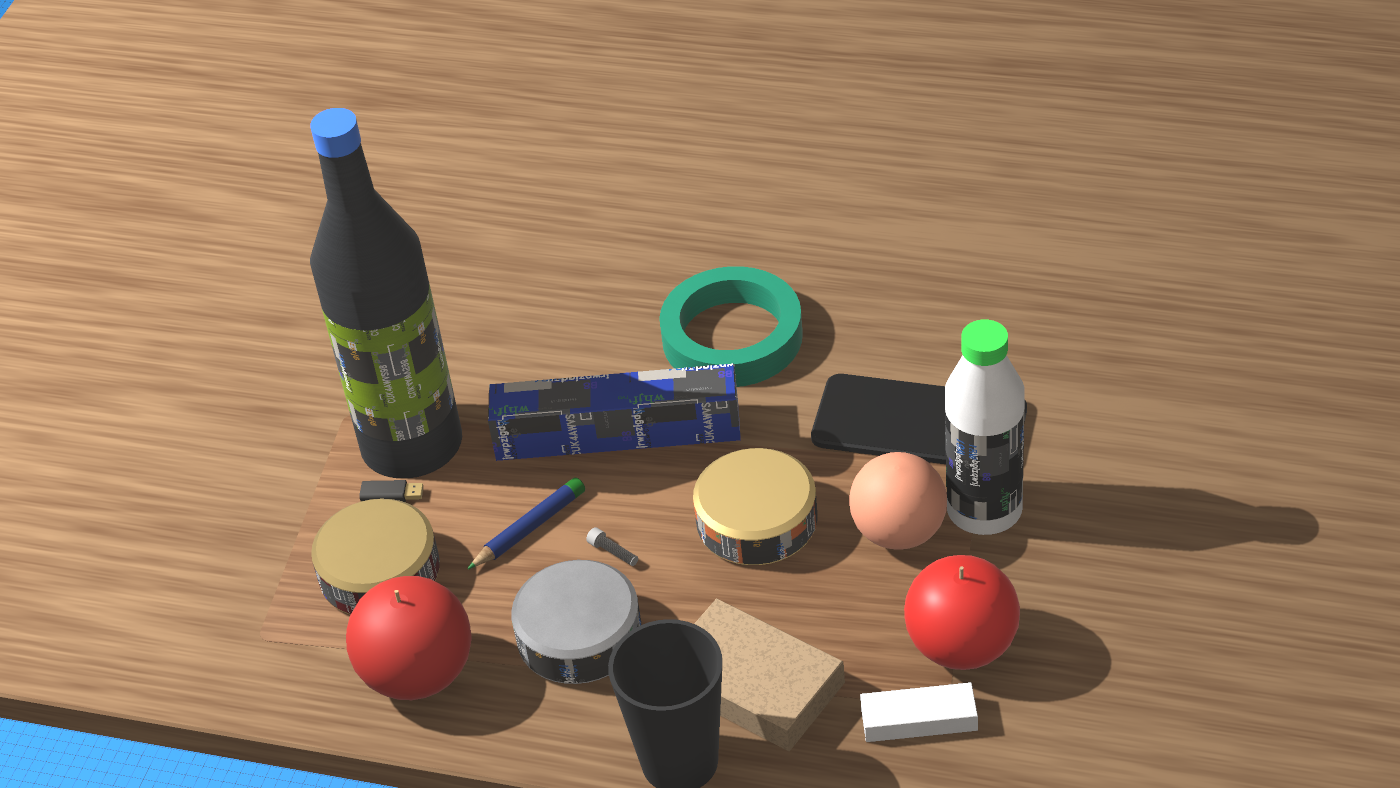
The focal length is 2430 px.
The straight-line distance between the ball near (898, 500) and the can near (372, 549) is 0.4 m.
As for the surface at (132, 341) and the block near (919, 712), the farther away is the surface at (132, 341).
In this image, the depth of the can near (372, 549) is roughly 1.7 m.
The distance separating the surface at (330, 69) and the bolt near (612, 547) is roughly 0.6 m.
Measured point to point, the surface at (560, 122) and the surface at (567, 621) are 0.6 m apart.
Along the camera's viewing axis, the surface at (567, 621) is 1.6 m out.
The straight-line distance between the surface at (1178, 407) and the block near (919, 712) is 0.3 m.
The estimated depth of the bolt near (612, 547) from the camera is 1.7 m.
